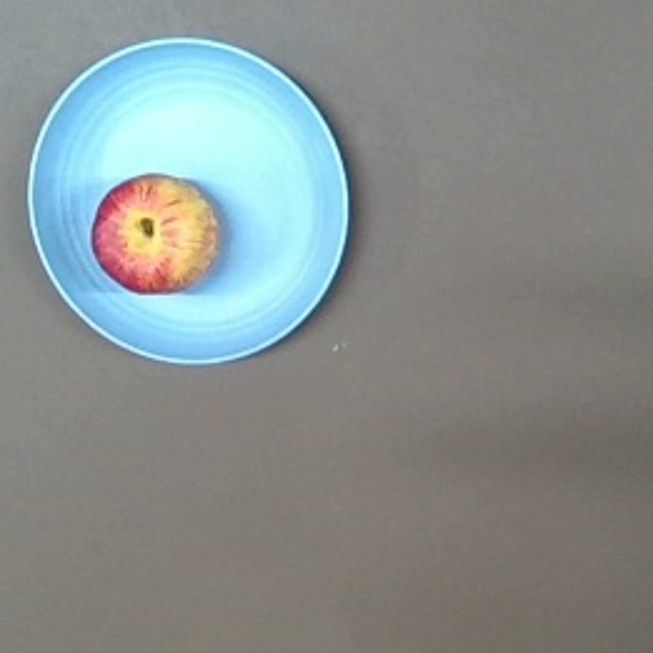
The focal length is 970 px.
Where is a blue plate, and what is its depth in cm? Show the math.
Location: (206, 113)
Opposite edges: (188, 41), (188, 364)
Apparent size = 364 − 41 = 323 px
Real size ≈ 19.8 cm
Distance = focal length × real size / apparent size = 970 × 19.8 / 323 = 59.5 cm
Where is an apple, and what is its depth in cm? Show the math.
Location: (156, 233)
Opposite edges: (93, 233), (218, 233)
Apparent size = 218 − 93 = 125 px
Real size ≈ 7.2 cm
Distance = focal length × real size / apparent size = 970 × 7.2 / 125 = 55.9 cm
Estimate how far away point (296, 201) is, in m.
0.61
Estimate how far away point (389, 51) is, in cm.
59.6
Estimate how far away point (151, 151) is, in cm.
61.2
